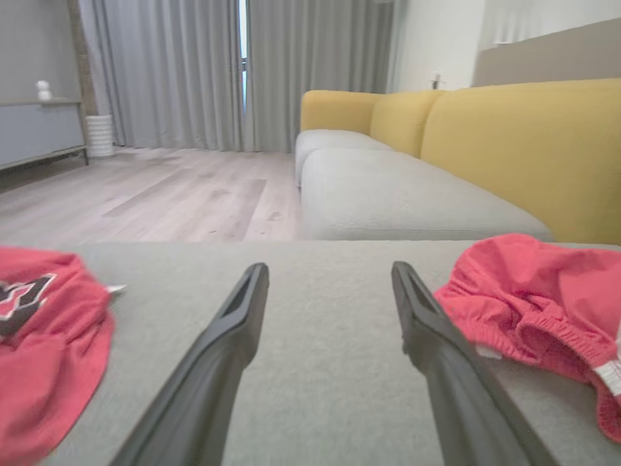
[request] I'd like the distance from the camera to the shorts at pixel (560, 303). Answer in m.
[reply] about 0.25 m
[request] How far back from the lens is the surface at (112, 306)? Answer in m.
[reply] about 0.31 m
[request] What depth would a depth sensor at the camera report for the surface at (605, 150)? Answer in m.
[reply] about 0.63 m
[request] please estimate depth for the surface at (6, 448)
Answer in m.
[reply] about 0.17 m
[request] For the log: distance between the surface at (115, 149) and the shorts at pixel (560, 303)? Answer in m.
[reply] about 3.97 m
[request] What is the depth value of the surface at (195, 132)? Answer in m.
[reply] about 3.63 m
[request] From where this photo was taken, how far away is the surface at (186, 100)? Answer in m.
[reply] about 3.51 m
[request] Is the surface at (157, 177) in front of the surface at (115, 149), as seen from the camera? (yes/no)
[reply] yes
